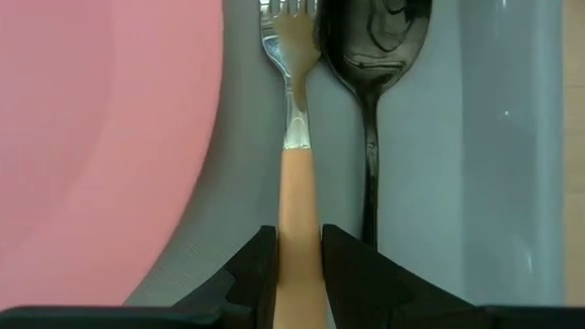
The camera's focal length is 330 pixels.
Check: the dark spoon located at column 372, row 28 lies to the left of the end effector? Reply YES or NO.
NO
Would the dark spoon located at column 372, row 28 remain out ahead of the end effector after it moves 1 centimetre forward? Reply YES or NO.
YES
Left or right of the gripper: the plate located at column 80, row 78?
left
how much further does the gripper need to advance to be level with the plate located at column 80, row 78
2.1 centimetres
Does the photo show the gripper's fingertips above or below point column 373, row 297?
above
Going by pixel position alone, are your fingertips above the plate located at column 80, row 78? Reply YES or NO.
NO
